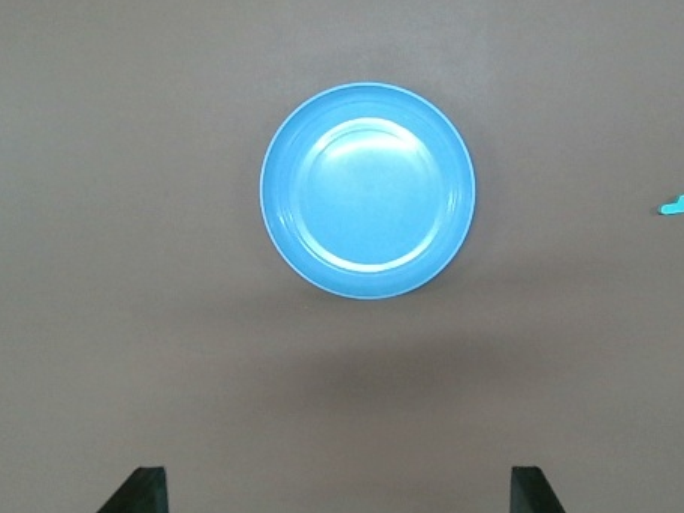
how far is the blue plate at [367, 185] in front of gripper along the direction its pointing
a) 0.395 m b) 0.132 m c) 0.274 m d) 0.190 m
a
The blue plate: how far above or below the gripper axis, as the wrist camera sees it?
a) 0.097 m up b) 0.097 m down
a
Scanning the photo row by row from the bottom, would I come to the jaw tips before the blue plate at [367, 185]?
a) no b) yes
b
